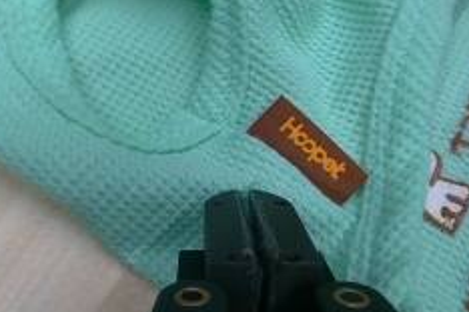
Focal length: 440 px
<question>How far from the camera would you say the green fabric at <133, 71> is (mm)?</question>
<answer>110mm</answer>
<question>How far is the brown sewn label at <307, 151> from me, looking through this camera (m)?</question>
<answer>0.101m</answer>
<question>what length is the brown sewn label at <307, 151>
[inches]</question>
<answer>1.1in</answer>
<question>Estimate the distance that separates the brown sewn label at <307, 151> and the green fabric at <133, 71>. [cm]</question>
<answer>4.8cm</answer>
